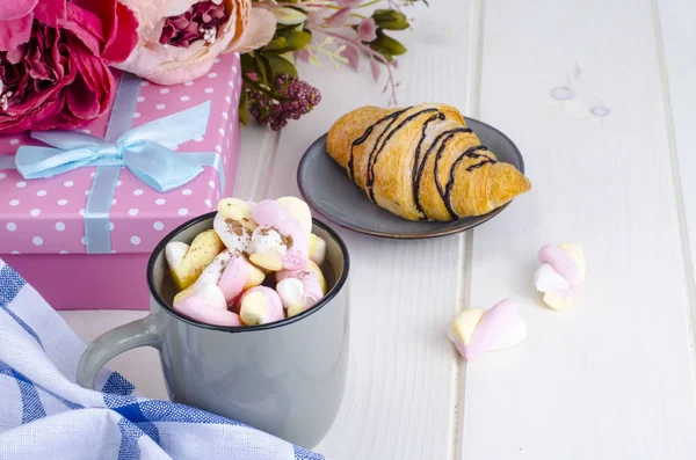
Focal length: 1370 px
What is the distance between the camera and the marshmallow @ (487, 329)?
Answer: 27.0 inches, roughly.
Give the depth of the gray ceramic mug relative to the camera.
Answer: I'd estimate 23.1 inches.
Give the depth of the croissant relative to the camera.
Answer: Somewhere near 29.9 inches.
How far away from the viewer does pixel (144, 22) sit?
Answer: That's 29.7 inches.
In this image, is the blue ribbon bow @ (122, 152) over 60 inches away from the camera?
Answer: No
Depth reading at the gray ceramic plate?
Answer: That's 30.8 inches.
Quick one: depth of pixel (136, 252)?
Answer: The camera is 28.0 inches from pixel (136, 252).
